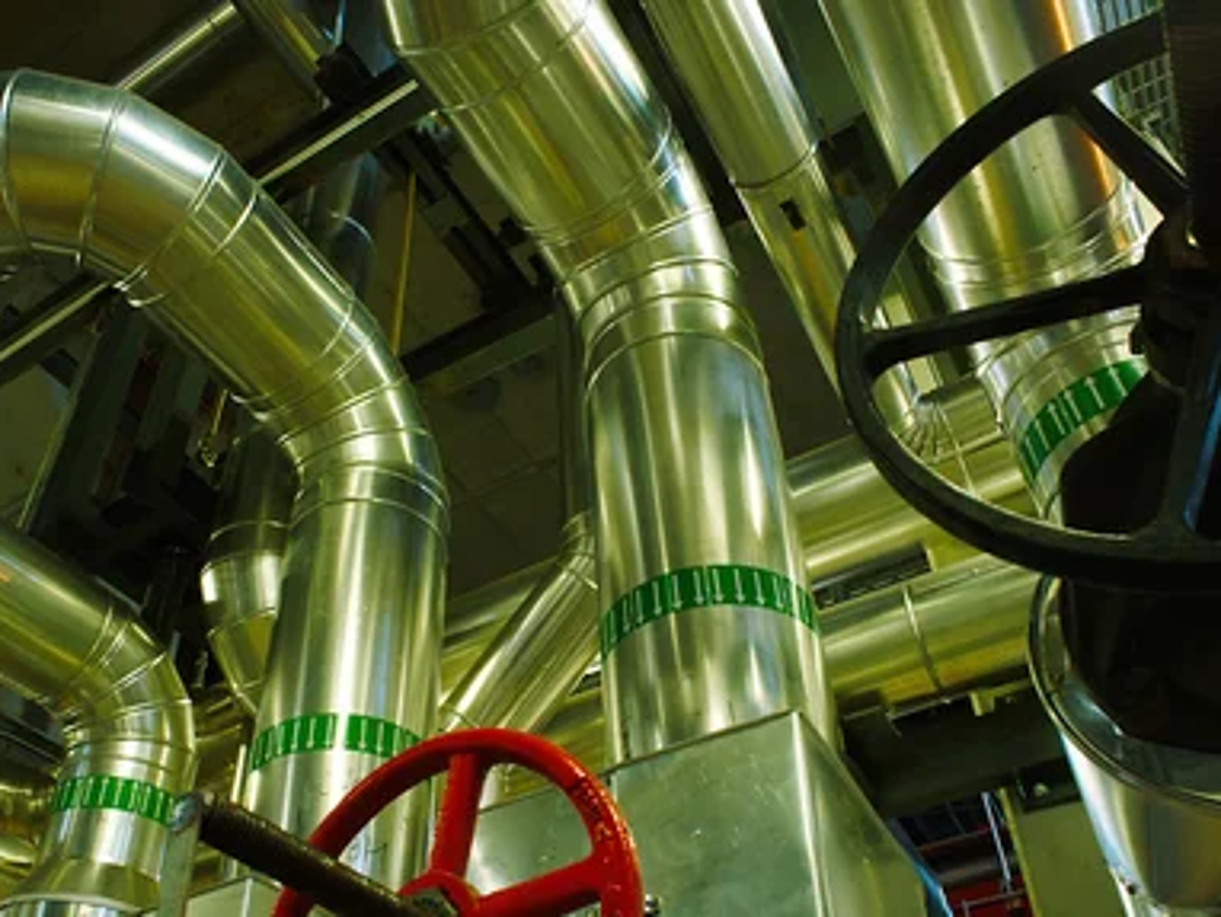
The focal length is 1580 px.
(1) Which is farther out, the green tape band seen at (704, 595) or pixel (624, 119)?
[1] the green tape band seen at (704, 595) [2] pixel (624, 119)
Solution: [2]
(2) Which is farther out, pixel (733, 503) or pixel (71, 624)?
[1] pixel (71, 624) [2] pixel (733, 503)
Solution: [1]
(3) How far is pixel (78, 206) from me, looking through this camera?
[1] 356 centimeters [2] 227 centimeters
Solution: [1]
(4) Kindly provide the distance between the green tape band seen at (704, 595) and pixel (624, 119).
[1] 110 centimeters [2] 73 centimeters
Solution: [1]
